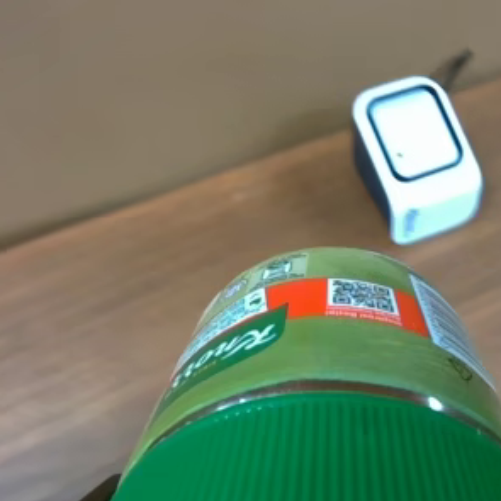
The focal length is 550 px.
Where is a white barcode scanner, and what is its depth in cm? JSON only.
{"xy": [418, 167], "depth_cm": 47.9}
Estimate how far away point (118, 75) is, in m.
0.43
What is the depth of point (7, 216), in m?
0.50
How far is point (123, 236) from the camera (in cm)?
52.4
